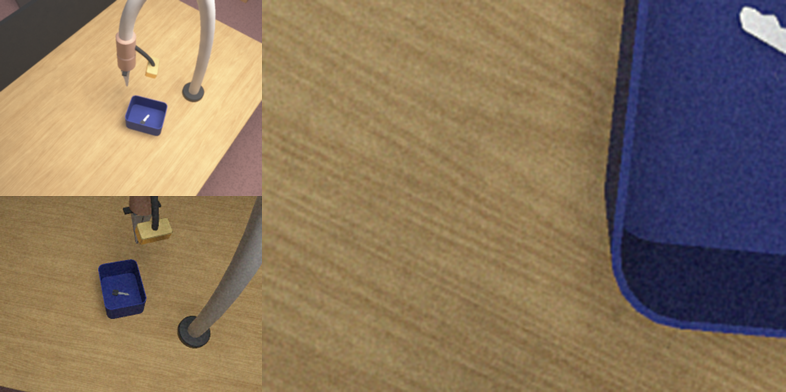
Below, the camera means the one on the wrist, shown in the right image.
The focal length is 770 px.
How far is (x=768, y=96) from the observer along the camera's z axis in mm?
238

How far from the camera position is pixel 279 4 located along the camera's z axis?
248mm

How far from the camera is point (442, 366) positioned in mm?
268

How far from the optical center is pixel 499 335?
264 millimetres

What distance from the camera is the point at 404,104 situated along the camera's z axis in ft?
0.82

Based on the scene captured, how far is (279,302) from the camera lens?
0.878 ft

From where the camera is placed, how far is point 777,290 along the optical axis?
0.21 m
